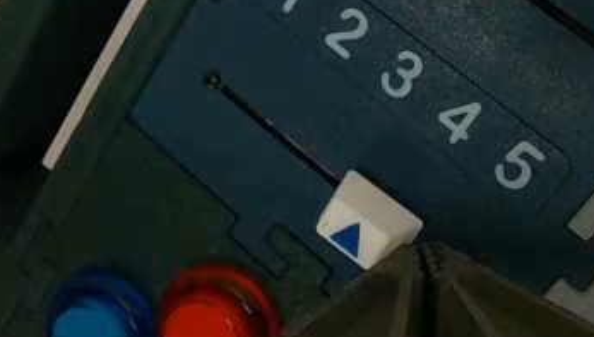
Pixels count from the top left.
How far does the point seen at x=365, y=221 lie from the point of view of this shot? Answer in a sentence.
In camera coordinates, the point seen at x=365, y=221 has a depth of 143 millimeters.
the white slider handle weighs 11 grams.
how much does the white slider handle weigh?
11 grams
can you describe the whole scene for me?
a dark panel is seen up close at an angle, with a white slider handle on a narrow slot and a row of white numbers beside it. a blue button and a red button sit at the bottom left. dark gripper fingers poke in from the bottom edge, right by the slider.
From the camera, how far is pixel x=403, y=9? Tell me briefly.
Pixel x=403, y=9 appears at a camera distance of 146 millimeters.
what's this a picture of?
it's a close-up of a dark control panel with a numbered slider and a couple of round buttons, with a gripper reaching in.
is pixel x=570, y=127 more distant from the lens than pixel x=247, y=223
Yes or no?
no
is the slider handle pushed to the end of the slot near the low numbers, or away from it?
away from it
